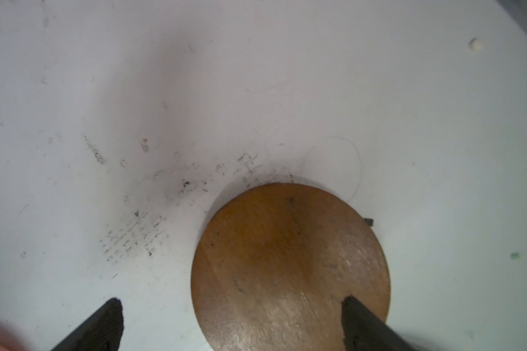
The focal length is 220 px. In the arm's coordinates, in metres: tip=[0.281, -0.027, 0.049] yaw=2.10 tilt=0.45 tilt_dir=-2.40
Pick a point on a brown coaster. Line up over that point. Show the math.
Brown coaster: pixel (286, 254)
Where the gripper would land: (238, 277)
Error right in the image ≈ 0.026 m
Error up in the image ≈ 0.014 m
Image right, in the arm's axes = (cos(yaw), sin(yaw)) = (cos(2.10), sin(2.10)) = (-0.505, 0.863)
Image up, in the arm's axes = (-sin(yaw), cos(yaw)) = (-0.863, -0.505)
Move = error right · image right + error up · image up = 0.026 · (-0.505, 0.863) + 0.014 · (-0.863, -0.505) = (-0.025, 0.015) m
Goal = tip + move = (0.281, -0.027) + (-0.025, 0.015) = (0.256, -0.012) m
Length of the move = √((-0.025)² + 0.015²) = 0.029 m
Lined up already (within 0.02 m)? 0.029 ≥ 0.02, so no
